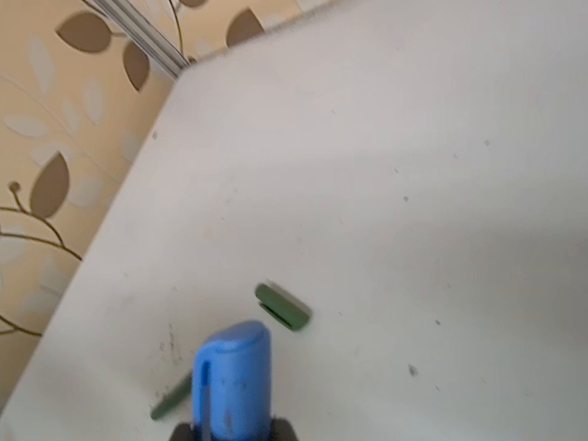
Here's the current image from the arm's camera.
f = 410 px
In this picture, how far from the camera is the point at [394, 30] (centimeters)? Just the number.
42.3

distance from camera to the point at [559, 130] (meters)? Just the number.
0.279

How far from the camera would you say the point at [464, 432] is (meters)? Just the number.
0.229

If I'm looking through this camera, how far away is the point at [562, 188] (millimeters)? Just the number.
260

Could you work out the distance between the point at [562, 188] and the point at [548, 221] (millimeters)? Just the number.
21

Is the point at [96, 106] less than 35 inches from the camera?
yes

